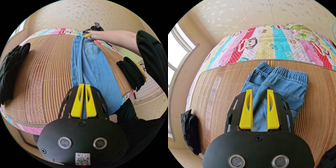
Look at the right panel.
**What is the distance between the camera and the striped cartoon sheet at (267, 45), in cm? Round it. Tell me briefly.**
Along the camera's viewing axis, the striped cartoon sheet at (267, 45) is 32 cm out.

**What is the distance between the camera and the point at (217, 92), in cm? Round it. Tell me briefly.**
Along the camera's viewing axis, the point at (217, 92) is 27 cm out.

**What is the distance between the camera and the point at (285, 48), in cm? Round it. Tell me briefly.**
Along the camera's viewing axis, the point at (285, 48) is 27 cm out.

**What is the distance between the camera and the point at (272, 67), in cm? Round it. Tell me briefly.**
Along the camera's viewing axis, the point at (272, 67) is 22 cm out.

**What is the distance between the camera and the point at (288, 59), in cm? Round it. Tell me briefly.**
Along the camera's viewing axis, the point at (288, 59) is 23 cm out.

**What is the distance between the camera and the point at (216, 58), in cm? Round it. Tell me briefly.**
Along the camera's viewing axis, the point at (216, 58) is 47 cm out.

